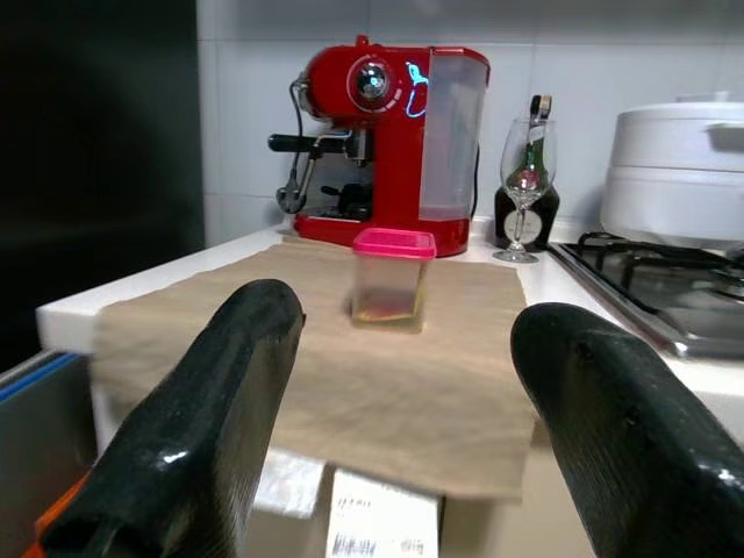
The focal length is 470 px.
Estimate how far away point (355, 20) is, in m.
0.817
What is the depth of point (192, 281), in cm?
47.0
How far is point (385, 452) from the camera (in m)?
0.332
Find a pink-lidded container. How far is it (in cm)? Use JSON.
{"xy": [392, 276], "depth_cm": 36.2}
